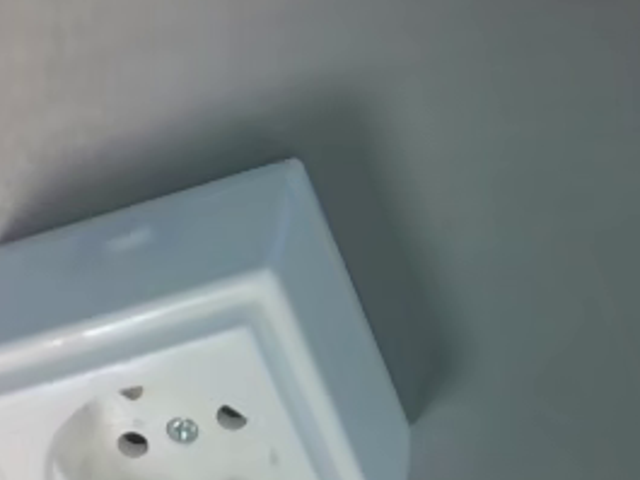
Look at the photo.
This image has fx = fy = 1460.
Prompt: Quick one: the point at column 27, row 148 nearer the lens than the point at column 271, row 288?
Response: No.

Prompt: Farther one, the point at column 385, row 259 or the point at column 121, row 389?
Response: Comparing how far the point at column 385, row 259 and the point at column 121, row 389 are from the camera, the farther is the point at column 385, row 259.

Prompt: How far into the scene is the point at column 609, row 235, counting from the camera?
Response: Seen from the camera, the point at column 609, row 235 lies at a depth of 27.4 cm.

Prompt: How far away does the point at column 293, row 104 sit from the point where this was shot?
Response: Seen from the camera, the point at column 293, row 104 lies at a depth of 26.9 cm.

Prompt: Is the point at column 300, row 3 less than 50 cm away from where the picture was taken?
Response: Yes.

